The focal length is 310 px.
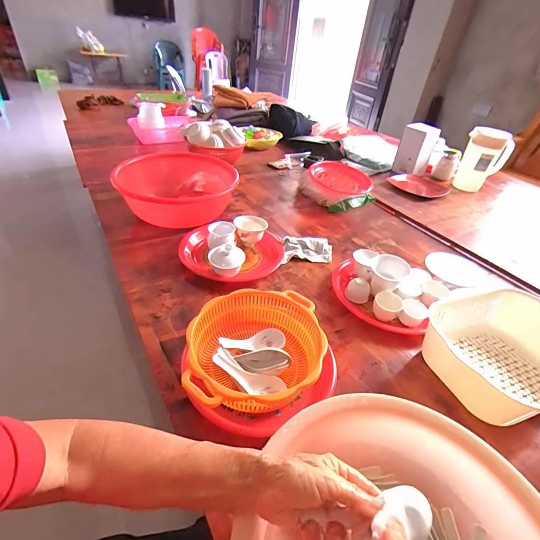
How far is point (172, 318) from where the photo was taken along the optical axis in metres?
0.62

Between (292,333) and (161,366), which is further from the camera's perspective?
(292,333)

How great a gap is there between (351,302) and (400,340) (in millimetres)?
130

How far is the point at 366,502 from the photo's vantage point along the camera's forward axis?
0.28 metres

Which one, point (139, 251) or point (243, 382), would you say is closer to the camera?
point (243, 382)

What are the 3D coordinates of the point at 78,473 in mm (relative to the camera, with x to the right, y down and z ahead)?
(-171, 181, 276)

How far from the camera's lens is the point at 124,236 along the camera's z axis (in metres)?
0.84

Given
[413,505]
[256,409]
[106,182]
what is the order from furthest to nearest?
[106,182]
[256,409]
[413,505]

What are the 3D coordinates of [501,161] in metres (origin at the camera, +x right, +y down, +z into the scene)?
(0.929, -0.438, 1.249)

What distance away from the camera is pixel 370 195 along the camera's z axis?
3.769 feet

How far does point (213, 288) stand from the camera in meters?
0.70

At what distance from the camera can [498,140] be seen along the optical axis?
1.19m

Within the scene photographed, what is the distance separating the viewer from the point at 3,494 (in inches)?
9.00

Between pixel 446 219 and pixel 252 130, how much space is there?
1002mm

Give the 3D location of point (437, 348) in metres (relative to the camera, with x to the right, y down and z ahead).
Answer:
(0.302, 0.141, 0.559)

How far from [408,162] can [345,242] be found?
701mm

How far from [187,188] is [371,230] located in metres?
0.63

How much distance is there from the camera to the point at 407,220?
1.09 meters

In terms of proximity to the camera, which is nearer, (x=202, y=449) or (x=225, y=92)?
(x=202, y=449)

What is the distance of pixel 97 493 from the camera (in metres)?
0.28

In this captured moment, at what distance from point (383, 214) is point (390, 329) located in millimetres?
593

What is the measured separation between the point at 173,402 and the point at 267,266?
37.4cm

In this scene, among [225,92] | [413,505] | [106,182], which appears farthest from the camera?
[225,92]
